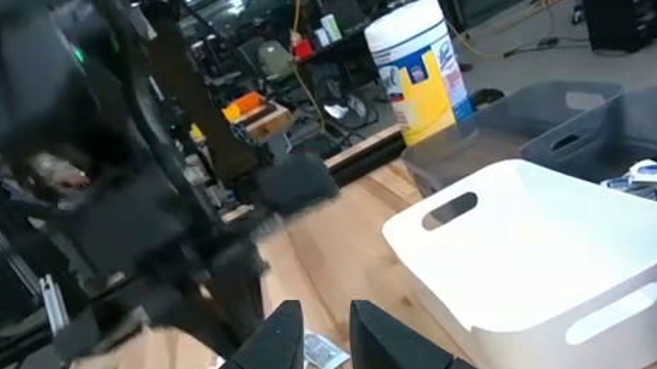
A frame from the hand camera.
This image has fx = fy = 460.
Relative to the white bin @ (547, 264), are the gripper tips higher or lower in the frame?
Lower.
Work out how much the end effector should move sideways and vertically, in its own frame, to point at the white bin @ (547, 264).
Right 206 mm / down 93 mm.
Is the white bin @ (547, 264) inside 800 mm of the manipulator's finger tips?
Yes.
